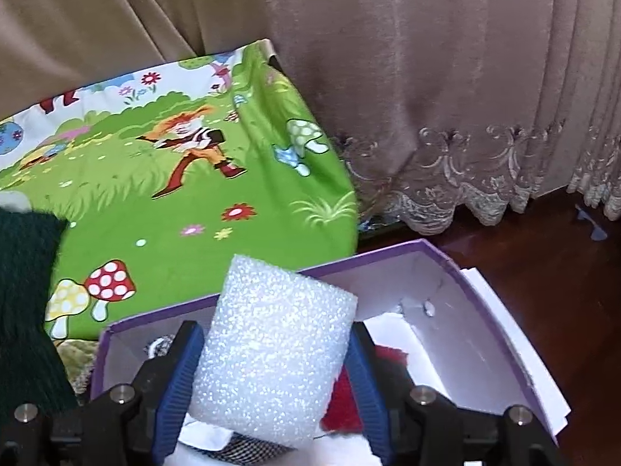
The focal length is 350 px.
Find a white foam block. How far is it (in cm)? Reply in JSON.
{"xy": [273, 353], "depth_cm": 10.6}
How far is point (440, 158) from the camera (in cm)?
80.1
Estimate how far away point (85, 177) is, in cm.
46.0
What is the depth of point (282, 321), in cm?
11.0
